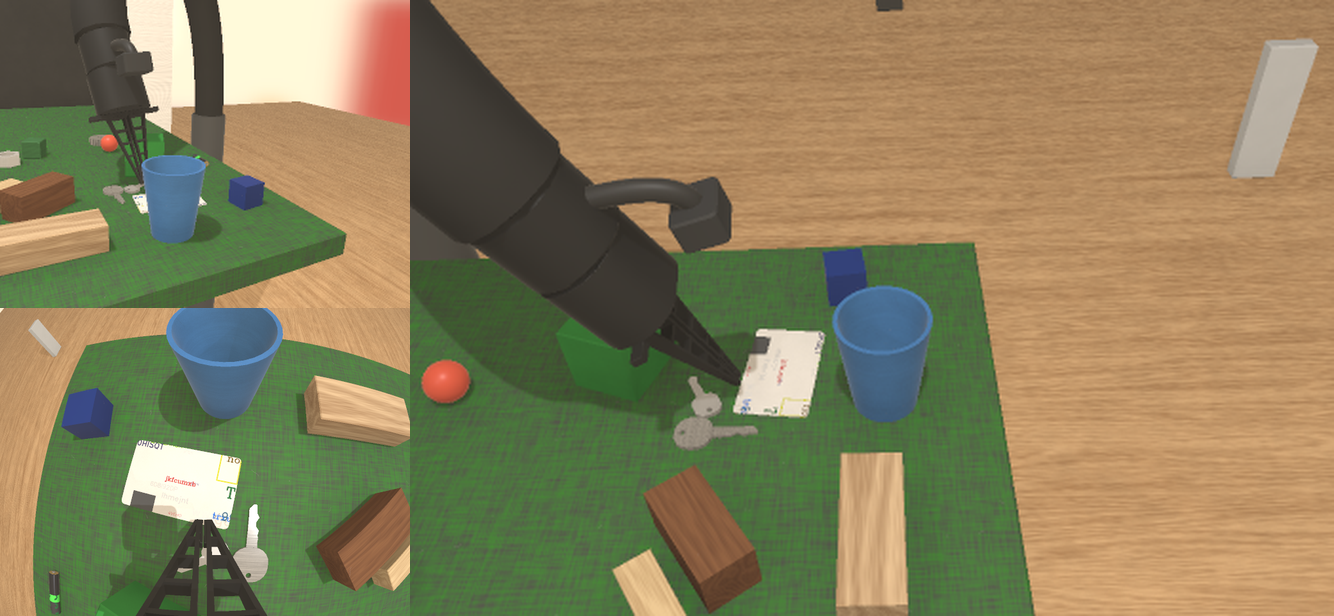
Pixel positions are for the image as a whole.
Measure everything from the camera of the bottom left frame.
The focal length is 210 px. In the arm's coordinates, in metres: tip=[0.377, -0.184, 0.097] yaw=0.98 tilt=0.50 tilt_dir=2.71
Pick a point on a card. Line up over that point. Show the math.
Card: at (183, 482)
Spot straight below the gripper: (205, 521)
Gap right in the image ≈ -0.018 m
Gap up in the image ≈ 0.028 m
Image right, in the arm's axes = (cos(yaw), sin(yaw)) = (cos(0.98), sin(0.98)) = (0.557, 0.830)
Image up, in the arm's axes = (-sin(yaw), cos(yaw)) = (-0.830, 0.557)
Move = gap right × image right + gap up × image up = -0.018 × (0.557, 0.830) + 0.028 × (-0.830, 0.557) = (-0.033, 0.001) m
New position = tip + move = (0.377, -0.184) + (-0.033, 0.001) = (0.344, -0.183) m
Distance to move = √((-0.033)² + 0.001²) = 0.033 m
Lined up already (within 0.02 m)? 0.033 ≥ 0.02, so no
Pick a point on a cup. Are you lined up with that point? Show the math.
Cup: at (224, 344)
Spot straight below the gripper: (205, 521)
Gap right in the image ≈ 0.016 m
Gap up in the image ≈ 0.127 m
Image right, in the arm's axes = (cos(yaw), sin(yaw)) = (cos(0.98), sin(0.98)) = (0.557, 0.830)
Image up, in the arm's axes = (-sin(yaw), cos(yaw)) = (-0.830, 0.557)
Move = gap right × image right + gap up × image up = 0.016 × (0.557, 0.830) + 0.127 × (-0.830, 0.557) = (-0.096, 0.084) m
New position = tip + move = (0.377, -0.184) + (-0.096, 0.084) = (0.281, -0.100) m
Distance to move = √((-0.096)² + 0.084²) = 0.128 m
Lined up (within 0.02 m)? 0.128 ≥ 0.02, so no
